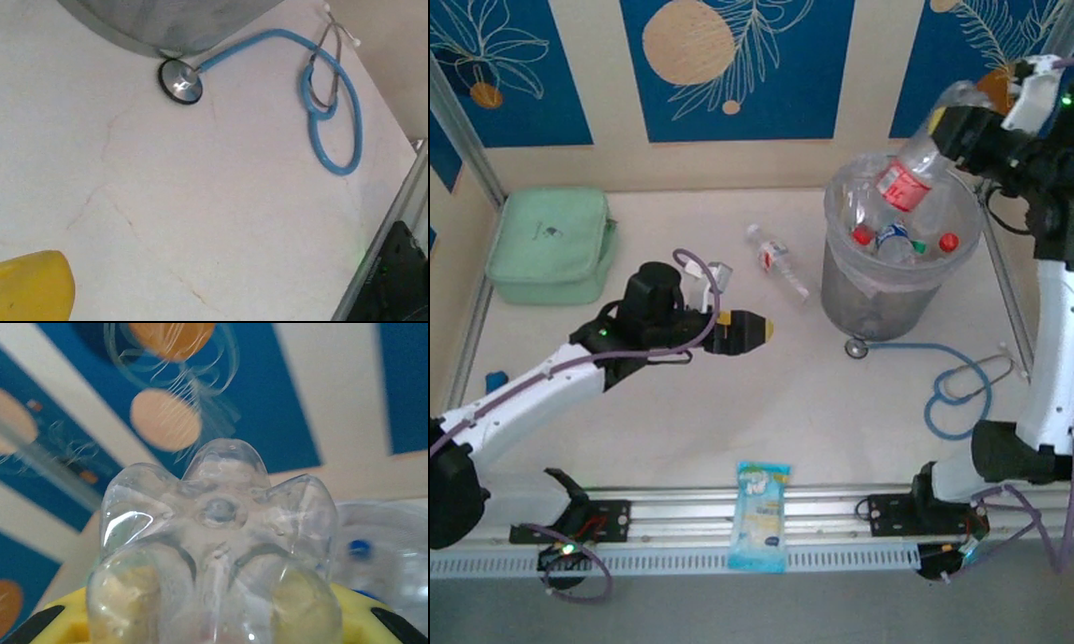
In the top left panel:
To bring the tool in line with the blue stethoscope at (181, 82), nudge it left.
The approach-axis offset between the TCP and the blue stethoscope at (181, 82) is 28.6 cm.
